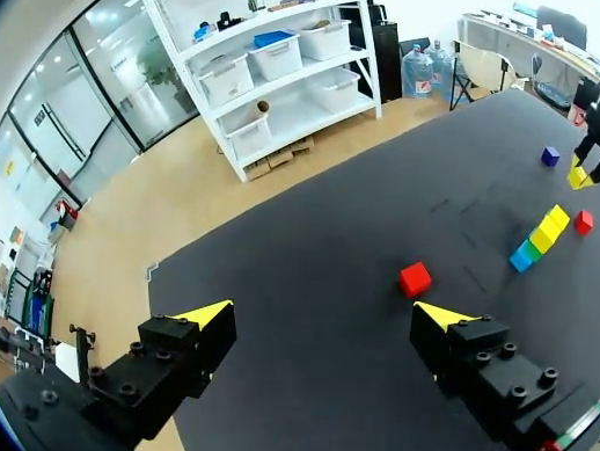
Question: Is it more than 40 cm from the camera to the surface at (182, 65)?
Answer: Yes.

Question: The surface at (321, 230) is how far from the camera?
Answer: 37.8 cm.

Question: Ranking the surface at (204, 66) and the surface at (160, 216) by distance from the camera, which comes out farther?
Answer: The surface at (160, 216).

